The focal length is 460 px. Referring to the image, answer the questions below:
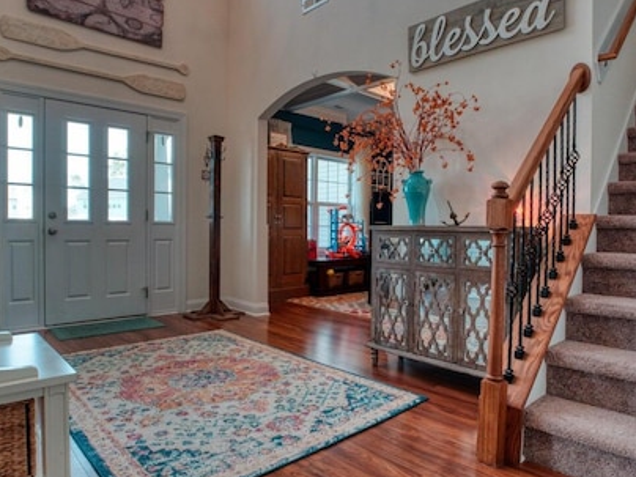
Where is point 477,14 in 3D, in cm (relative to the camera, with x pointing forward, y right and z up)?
(304, 107, 149)

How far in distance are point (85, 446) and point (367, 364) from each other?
1.78 metres

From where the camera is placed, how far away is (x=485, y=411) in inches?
72.1

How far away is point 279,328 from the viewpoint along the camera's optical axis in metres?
4.31

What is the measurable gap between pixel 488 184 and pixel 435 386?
1.34m

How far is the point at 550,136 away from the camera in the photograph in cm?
212

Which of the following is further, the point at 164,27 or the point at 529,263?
the point at 164,27

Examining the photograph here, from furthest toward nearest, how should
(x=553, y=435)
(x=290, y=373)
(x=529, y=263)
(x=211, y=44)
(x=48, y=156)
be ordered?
1. (x=211, y=44)
2. (x=48, y=156)
3. (x=290, y=373)
4. (x=529, y=263)
5. (x=553, y=435)

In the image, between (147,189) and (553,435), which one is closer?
(553,435)

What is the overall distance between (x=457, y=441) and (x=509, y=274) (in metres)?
0.81

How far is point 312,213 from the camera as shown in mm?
7446

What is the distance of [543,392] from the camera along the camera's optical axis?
6.58 feet

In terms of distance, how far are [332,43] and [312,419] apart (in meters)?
3.25

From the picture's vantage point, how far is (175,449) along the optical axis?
1975 millimetres

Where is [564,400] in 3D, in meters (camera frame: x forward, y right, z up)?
(1.94, 1.07, -0.71)

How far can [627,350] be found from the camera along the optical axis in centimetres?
197

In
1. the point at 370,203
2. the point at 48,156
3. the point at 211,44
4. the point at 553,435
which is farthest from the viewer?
the point at 370,203

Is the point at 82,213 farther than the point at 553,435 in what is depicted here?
Yes

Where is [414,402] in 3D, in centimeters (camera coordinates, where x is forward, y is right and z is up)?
(248, 54, -90)

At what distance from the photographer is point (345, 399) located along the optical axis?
252 cm

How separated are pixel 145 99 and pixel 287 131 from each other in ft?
6.87

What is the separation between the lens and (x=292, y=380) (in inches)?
111

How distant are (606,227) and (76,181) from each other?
173 inches
